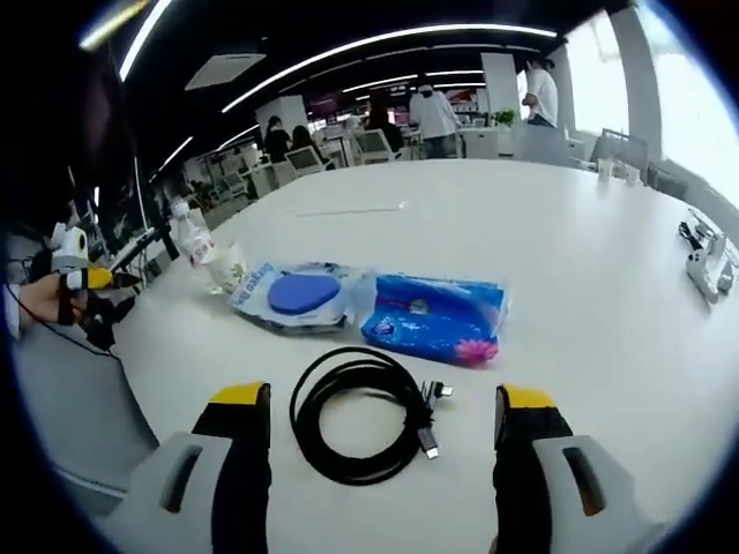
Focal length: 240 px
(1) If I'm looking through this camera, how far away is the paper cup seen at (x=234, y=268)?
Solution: 32 centimetres
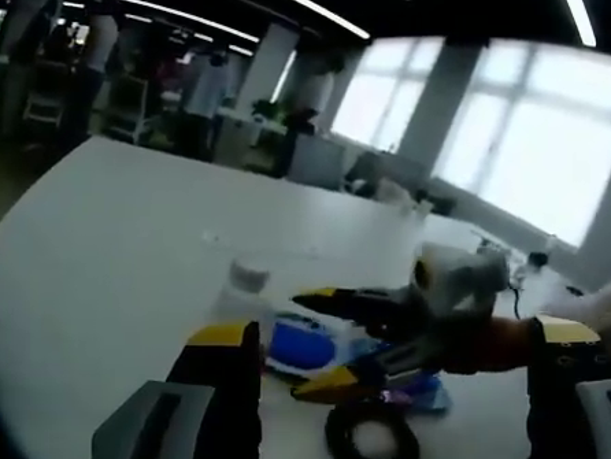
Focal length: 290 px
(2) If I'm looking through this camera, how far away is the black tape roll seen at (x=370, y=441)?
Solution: 26 centimetres
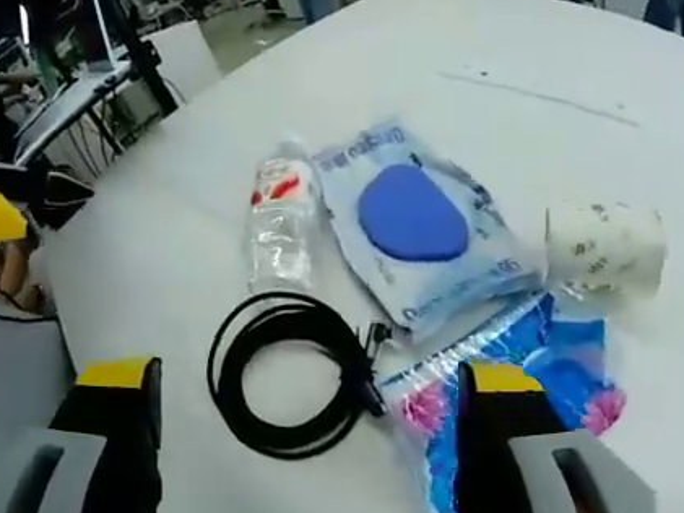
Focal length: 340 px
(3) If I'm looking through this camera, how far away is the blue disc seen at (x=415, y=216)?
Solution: 27 centimetres
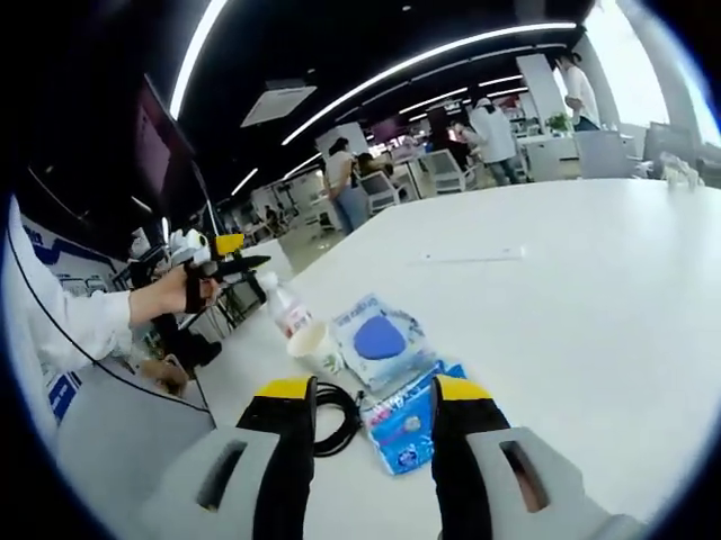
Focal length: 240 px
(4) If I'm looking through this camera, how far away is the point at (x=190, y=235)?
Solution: 33 centimetres
